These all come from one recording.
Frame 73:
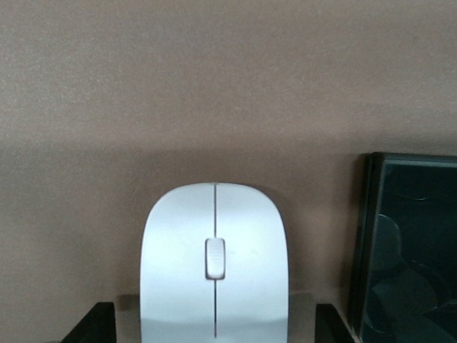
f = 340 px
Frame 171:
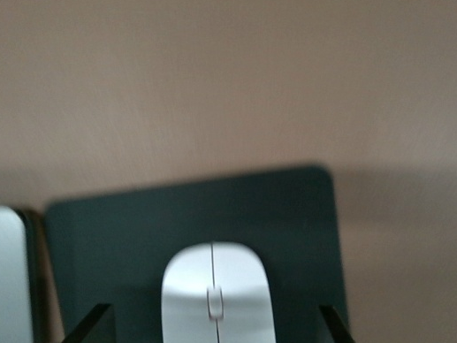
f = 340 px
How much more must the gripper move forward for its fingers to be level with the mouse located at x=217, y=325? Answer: 0.3 inches.
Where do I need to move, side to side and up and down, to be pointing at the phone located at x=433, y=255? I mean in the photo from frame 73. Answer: 3.5 inches to the right / 1.6 inches up.
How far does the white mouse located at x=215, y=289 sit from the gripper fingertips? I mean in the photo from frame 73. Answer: 1.9 inches.
